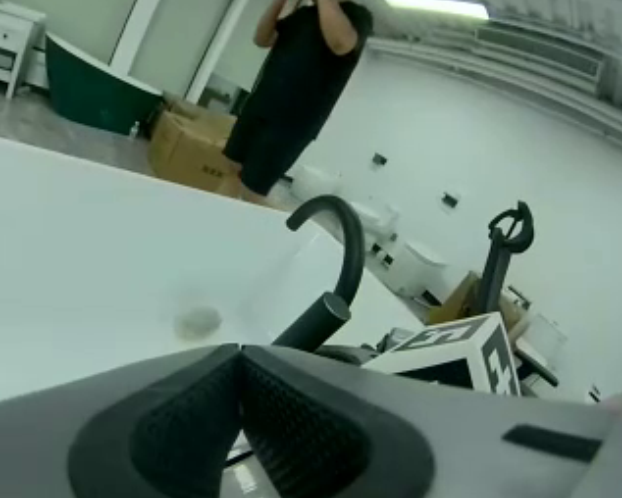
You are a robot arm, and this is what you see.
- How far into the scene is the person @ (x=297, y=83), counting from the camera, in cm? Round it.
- The depth of the person @ (x=297, y=83) is 123 centimeters.
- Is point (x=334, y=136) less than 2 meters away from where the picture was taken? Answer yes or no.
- no
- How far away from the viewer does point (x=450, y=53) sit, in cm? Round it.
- Point (x=450, y=53) sits 308 centimeters from the camera.
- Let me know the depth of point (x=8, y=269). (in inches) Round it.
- Relative to the camera, point (x=8, y=269) sits at a depth of 22 inches.
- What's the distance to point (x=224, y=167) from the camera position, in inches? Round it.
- From where the picture was taken, point (x=224, y=167) is about 93 inches away.
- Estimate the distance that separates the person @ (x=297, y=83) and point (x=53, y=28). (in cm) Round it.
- Measured point to point, the person @ (x=297, y=83) and point (x=53, y=28) are 296 centimeters apart.
